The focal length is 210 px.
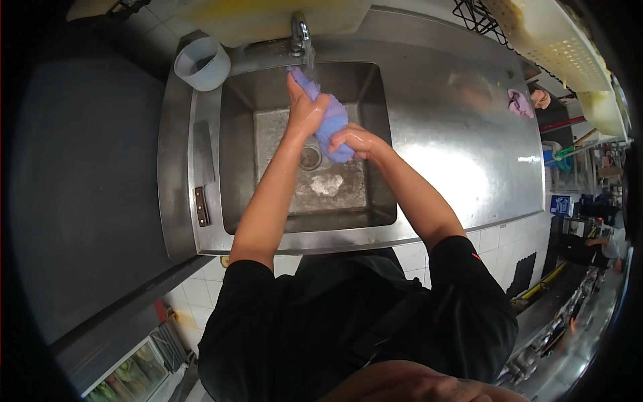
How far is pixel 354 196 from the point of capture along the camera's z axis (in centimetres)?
90.6

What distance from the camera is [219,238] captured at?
1.845 ft

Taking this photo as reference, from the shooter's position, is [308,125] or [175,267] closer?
[308,125]

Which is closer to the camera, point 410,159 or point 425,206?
point 425,206

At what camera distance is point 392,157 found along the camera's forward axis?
390mm

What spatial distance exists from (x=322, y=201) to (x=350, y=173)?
0.18 metres

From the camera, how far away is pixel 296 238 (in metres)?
0.73

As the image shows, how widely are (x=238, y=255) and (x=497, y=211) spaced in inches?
33.39

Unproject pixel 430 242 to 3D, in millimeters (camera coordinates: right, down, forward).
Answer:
(202, 92, 351)

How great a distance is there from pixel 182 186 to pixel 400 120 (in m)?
0.69

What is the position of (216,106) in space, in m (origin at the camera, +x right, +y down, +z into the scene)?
(-0.340, -0.276, 0.542)

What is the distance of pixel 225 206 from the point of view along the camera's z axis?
57.8cm

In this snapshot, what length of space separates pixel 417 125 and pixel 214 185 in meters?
0.64

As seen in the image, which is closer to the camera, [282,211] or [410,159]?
[282,211]

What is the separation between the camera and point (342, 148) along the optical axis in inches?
15.67

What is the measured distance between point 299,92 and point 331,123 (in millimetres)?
87

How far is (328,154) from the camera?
40.3cm

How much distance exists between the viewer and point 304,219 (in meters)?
0.92

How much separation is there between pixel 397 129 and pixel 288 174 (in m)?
0.37

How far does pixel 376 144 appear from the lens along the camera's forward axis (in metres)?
0.39

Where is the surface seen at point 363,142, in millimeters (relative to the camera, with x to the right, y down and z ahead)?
(74, -100, 387)
